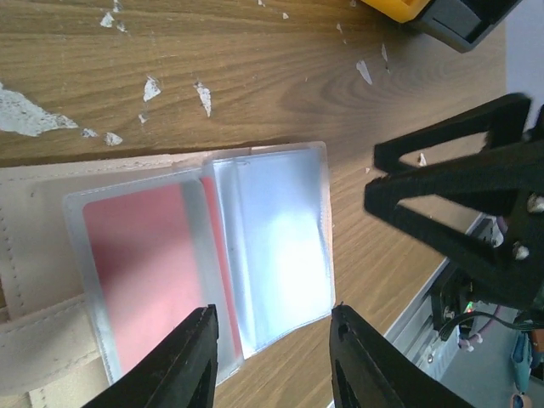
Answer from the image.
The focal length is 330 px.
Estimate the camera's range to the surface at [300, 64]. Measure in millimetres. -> approximately 187 millimetres
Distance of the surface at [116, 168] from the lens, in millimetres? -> approximately 120 millimetres
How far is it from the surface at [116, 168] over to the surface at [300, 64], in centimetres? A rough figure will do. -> approximately 12 centimetres
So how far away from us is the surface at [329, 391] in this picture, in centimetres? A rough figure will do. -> approximately 23 centimetres
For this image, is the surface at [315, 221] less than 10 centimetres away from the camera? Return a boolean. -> false
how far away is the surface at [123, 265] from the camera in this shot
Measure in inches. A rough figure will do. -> approximately 5 inches
